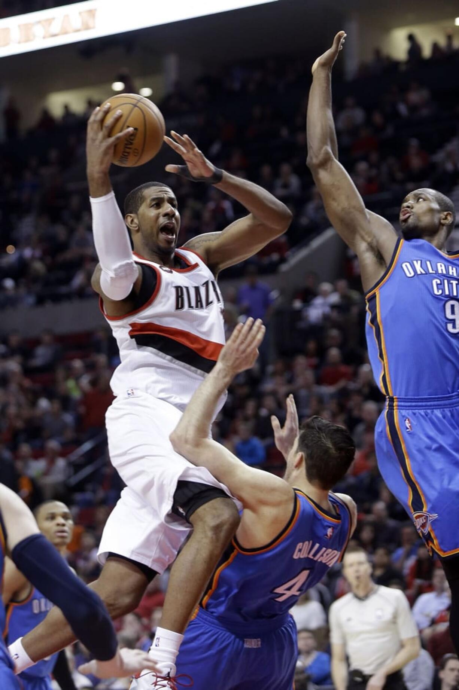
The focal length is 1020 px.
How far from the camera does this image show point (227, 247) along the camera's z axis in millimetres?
5633

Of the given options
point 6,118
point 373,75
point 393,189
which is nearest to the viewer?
point 393,189

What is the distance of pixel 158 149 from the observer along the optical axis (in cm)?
529

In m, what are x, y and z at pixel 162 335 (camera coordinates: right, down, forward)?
(-0.33, -0.05, 5.06)

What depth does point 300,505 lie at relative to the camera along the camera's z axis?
4.70 meters

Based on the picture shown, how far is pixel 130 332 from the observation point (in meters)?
5.04

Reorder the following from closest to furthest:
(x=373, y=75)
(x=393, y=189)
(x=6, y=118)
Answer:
(x=393, y=189) → (x=373, y=75) → (x=6, y=118)

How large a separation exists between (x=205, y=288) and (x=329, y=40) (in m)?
20.9

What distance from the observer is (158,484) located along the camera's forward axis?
4.68 metres

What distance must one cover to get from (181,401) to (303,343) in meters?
10.6

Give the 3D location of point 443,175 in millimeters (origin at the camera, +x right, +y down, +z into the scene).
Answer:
(3606, -2860, 17188)

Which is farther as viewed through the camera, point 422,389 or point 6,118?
point 6,118

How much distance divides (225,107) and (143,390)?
63.4 feet

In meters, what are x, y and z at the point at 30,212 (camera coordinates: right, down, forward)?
(-4.73, -3.15, 24.20)

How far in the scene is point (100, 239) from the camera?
4578 mm

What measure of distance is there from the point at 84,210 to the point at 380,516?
14349 millimetres

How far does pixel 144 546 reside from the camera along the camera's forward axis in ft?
15.8

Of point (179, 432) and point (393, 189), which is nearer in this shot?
point (179, 432)

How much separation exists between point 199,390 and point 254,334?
1.32 feet

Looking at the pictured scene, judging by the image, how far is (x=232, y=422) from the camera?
1409cm

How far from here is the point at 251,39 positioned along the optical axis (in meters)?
25.2

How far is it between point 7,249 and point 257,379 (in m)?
10.3

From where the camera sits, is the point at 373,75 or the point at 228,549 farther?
the point at 373,75
